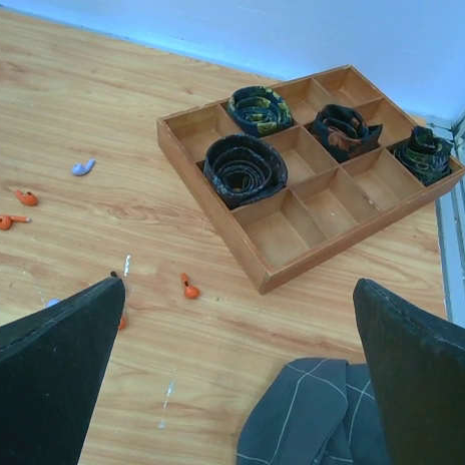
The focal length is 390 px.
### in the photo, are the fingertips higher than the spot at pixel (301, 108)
no

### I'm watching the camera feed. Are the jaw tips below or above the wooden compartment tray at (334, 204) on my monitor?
below

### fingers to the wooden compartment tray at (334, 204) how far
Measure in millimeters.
399 millimeters

